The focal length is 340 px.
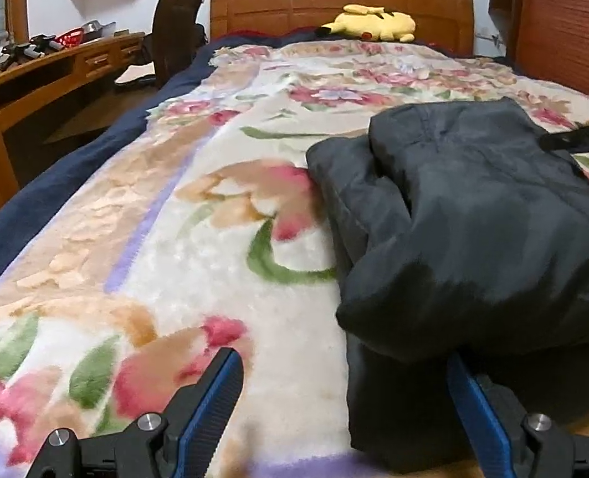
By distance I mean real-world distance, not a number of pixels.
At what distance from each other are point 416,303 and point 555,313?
47 millimetres

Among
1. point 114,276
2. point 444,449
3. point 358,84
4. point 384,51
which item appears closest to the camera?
point 444,449

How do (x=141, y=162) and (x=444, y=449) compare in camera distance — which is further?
(x=141, y=162)

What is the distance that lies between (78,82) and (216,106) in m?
0.922

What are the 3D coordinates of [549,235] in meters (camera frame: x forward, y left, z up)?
(0.082, -0.076, 0.003)

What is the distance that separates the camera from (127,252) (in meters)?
0.258

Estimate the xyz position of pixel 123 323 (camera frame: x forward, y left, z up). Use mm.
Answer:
(194, 110, -50)

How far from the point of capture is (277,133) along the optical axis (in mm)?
448

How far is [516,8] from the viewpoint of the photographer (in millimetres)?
1183

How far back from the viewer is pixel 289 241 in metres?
0.256

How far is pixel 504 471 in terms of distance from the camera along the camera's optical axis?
1.98 inches

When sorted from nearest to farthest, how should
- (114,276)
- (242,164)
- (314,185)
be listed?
(114,276) → (314,185) → (242,164)

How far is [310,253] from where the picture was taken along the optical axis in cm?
24.3

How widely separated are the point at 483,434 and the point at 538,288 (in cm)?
4.4

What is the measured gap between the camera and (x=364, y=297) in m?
0.089

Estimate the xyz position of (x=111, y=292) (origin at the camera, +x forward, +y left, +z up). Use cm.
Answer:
(22.0, 13.3, -3.5)

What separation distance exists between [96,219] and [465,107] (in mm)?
371

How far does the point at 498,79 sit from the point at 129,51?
170.1cm

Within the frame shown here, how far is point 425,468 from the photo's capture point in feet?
0.368

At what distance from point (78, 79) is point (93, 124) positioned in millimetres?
343

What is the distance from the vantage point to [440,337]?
0.086 metres

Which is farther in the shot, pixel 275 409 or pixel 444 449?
pixel 275 409

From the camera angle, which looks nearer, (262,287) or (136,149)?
(262,287)
